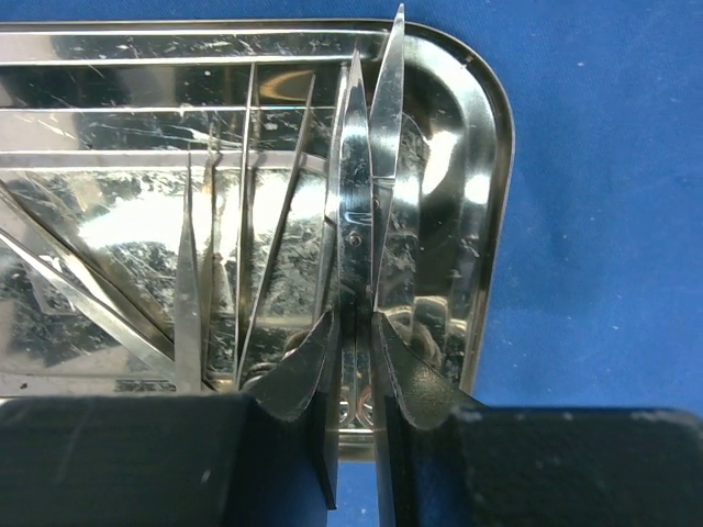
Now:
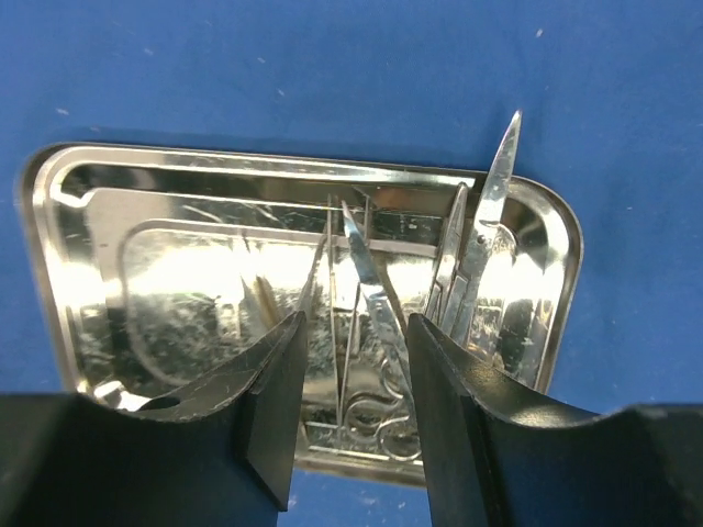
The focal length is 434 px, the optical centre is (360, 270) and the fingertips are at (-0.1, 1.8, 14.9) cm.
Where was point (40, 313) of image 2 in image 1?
out of view
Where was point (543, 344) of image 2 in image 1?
[473, 275]
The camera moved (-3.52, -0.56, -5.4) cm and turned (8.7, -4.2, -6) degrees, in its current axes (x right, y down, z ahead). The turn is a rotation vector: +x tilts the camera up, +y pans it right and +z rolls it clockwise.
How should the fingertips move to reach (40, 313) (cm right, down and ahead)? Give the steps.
In image 1: out of view, so can't triangulate
Depth by eye ≈ 22.7 cm
Right of the camera ≈ -17.0 cm
Down from the camera ≈ 2.3 cm
Offset = (right, down, depth) - fingertips = (-17.0, 2.3, 22.7) - (-0.1, 1.8, 14.9) = (-16.9, 0.5, 7.8) cm
Is that point where the fingertips would close? no
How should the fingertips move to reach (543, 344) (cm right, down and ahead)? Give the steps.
In image 1: (473, 275)
Lens distortion: small
With the camera's turn undone = (473, 275) rotated by (-8.7, 4.2, 6) degrees = (505, 356)
Disparity in x = 505 - 543 = -38 px
Pixels from centre = 505 - 360 = 145 px
Depth = (focal length × move right - pixels from centre × move ahead) / disparity = (434 × (-3.52) - 145 × (-5.4)) / (-38) = (-1527.68 - (-783)) / (-38) = -744.68 / (-38) = 19.6 cm
Right of the camera = (x - centre x) × depth / focal length = (543 - 360) × 19.6 / 434 = 8.3 cm
Down from the camera = (y - centre y) × depth / focal length = (344 - 270) × 19.6 / 434 = 3.3 cm
Offset = (right, down, depth) - fingertips = (8.3, 3.3, 19.6) - (-0.1, 1.8, 14.9) = (8.4, 1.5, 4.7) cm
Is that point where the fingertips would close? no
